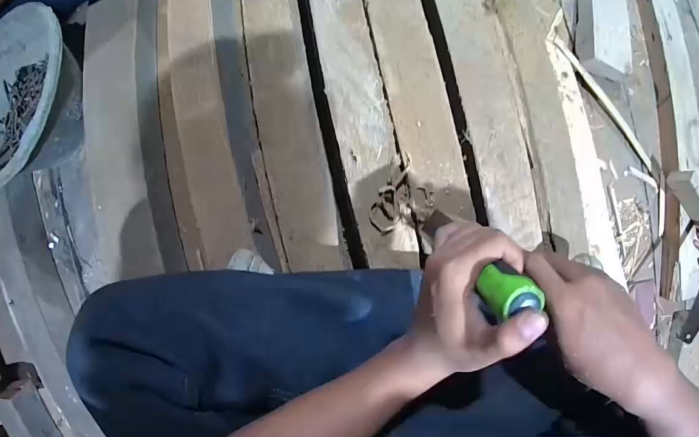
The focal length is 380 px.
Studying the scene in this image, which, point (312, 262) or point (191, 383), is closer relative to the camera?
point (191, 383)

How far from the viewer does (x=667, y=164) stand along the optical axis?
1.783 feet

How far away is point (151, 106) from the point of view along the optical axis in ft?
1.654

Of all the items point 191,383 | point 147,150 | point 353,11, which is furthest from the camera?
point 147,150

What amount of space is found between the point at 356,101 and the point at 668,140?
634mm

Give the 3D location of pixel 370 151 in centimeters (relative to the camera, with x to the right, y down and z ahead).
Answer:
(2.5, -8.2, 45.3)

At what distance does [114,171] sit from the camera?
0.464 meters

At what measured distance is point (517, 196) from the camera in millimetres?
450

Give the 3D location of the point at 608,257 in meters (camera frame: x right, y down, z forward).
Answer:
(0.468, 0.067, 0.561)

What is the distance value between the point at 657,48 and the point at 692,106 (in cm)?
14.7

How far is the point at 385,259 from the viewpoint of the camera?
463 mm

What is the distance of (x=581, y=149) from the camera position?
1.750 feet

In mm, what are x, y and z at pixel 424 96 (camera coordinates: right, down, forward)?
(89, -152, 440)

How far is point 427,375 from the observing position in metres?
0.254

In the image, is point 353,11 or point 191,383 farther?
point 353,11

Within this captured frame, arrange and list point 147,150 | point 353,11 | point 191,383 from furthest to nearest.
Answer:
point 147,150, point 353,11, point 191,383

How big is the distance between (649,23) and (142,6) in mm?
974

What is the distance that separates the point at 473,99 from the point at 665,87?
0.493 m

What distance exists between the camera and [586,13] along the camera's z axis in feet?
1.646

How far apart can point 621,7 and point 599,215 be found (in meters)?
0.428

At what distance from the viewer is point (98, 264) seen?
22.70 inches

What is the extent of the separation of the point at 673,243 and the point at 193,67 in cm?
90.3

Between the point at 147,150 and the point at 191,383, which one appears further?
the point at 147,150
